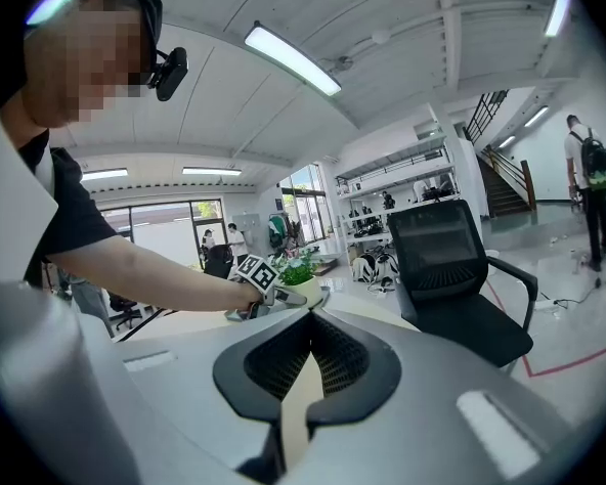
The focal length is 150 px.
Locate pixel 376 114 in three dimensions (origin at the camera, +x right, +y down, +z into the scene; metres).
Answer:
(1.371, -2.432, 2.205)

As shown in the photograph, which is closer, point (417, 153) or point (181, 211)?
point (417, 153)

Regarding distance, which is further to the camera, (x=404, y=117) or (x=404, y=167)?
(x=404, y=167)

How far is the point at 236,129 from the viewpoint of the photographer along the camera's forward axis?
213.0cm

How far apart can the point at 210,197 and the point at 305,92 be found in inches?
156.92

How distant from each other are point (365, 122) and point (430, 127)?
620.6cm

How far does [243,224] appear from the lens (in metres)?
4.360

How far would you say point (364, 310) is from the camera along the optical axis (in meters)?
0.386

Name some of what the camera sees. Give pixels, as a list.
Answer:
- flower (297, 271)

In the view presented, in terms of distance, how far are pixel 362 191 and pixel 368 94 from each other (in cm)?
164.3

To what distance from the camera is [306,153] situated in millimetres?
3461

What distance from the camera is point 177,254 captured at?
3.619 meters

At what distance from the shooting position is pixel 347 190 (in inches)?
104.02

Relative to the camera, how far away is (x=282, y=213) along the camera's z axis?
556.6cm

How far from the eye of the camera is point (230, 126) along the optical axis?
2.007 meters

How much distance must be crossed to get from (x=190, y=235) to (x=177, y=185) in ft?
4.683

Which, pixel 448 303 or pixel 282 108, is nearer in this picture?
pixel 448 303

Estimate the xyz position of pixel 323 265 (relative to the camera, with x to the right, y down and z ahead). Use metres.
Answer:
(0.462, 0.514, 3.393)
